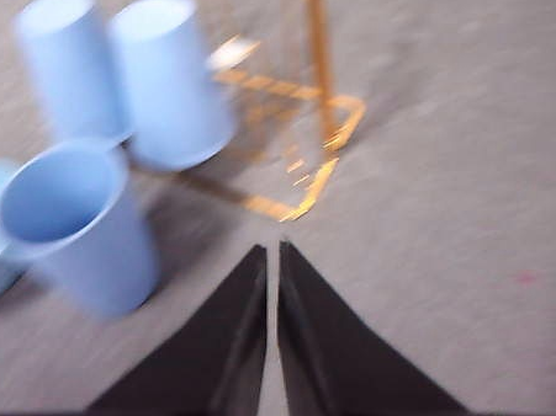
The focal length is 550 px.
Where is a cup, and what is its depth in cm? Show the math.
Position in the image: (179, 107)
Edges: (137, 1), (192, 165)
Size in pixels = sqrt((192 - 137)^2 + (165 - 1)^2) = 173 px
True size: about 12.7 cm
Depth = focal length * true size / size in pixels = 550 * 12.7 / 173 = 40.4 cm
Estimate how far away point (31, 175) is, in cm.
35.9
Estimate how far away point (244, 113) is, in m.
0.514
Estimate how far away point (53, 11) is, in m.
0.415
